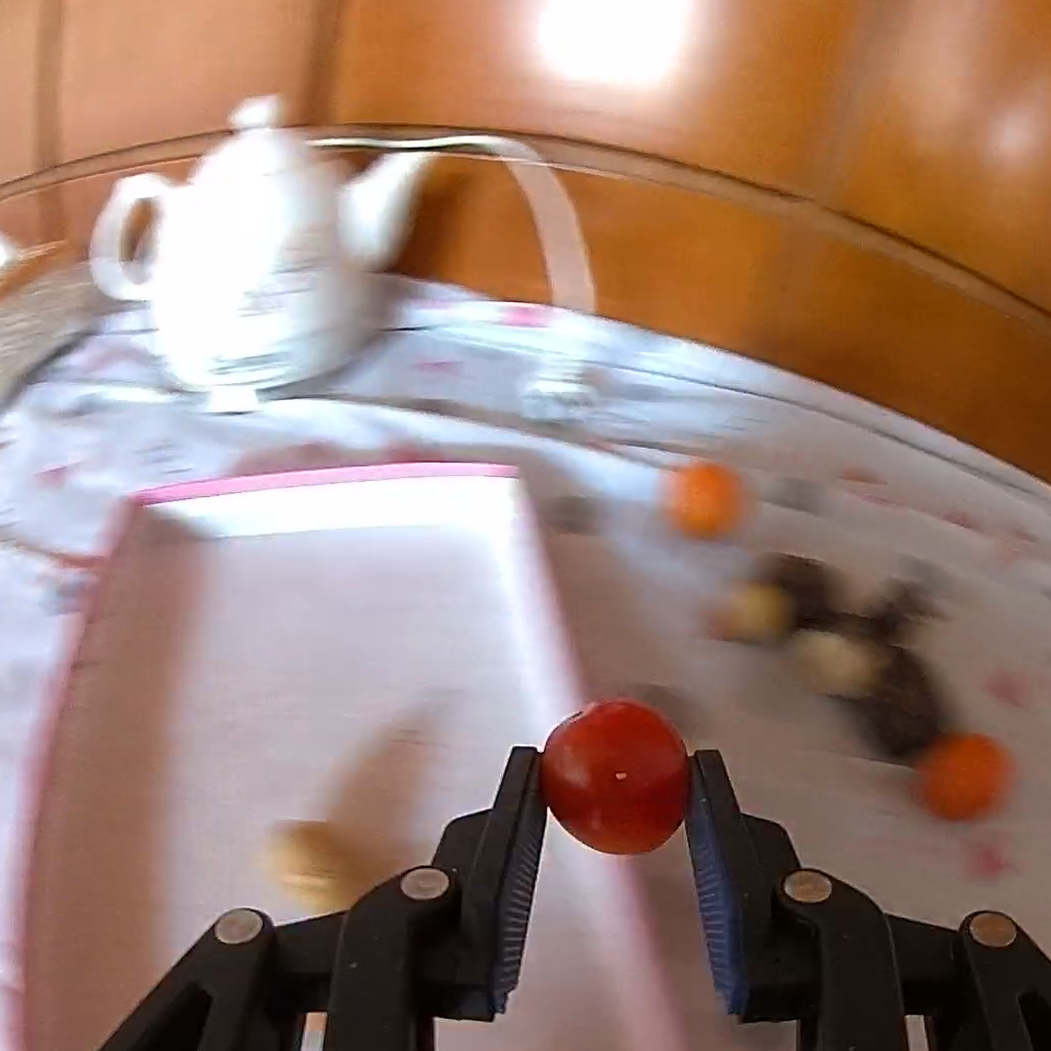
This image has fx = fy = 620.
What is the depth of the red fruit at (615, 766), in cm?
11.9
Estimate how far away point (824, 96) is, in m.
0.29
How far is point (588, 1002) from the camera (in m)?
0.16
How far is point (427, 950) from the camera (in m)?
0.07
